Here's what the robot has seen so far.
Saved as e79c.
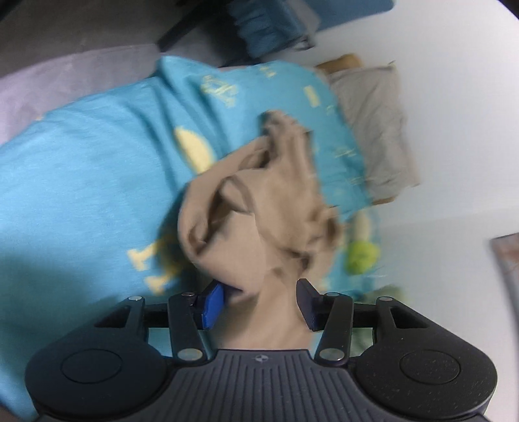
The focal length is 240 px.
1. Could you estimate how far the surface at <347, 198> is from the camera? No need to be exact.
28 inches
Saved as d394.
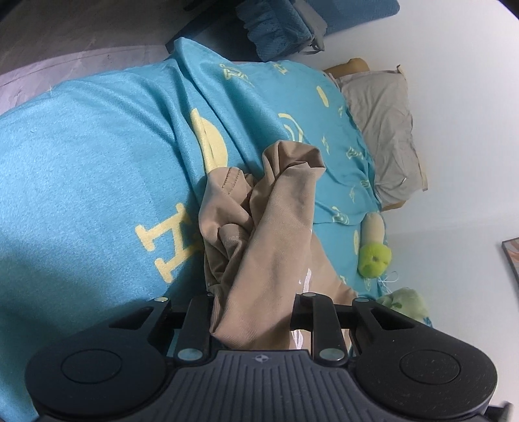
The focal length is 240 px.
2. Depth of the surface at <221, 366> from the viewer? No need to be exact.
2 inches
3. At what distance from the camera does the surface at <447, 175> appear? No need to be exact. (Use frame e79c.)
44 inches
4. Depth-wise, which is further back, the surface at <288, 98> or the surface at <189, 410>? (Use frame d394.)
the surface at <288, 98>
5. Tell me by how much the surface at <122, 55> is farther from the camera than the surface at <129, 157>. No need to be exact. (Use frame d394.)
15 inches
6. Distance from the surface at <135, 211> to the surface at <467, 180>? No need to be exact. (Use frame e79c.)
65 inches
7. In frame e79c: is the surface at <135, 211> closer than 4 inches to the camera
no
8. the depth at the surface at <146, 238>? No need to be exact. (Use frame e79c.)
6 inches
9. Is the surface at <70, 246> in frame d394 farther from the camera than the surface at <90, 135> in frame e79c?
no
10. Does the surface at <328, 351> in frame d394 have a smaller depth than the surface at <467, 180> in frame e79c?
yes
